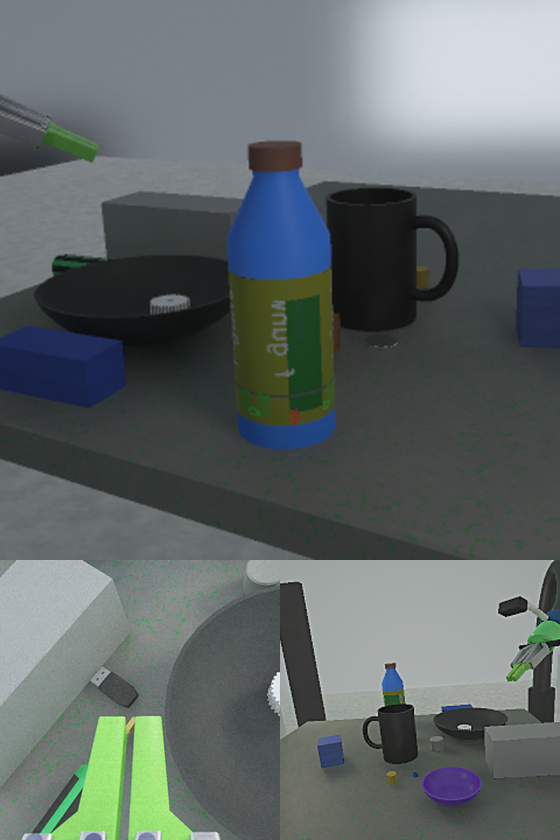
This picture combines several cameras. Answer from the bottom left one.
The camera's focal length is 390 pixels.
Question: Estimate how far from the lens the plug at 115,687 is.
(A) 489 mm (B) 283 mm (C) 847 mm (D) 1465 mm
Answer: B

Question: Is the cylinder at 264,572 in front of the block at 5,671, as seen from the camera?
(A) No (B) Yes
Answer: A

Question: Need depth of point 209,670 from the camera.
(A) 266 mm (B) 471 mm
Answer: A

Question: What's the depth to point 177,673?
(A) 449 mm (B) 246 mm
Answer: B

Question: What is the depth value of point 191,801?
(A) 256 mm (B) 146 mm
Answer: A

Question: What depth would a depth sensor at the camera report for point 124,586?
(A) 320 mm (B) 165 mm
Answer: A

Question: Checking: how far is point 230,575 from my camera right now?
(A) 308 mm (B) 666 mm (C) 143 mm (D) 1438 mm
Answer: A

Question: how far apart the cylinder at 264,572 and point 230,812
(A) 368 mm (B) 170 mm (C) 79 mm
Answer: B

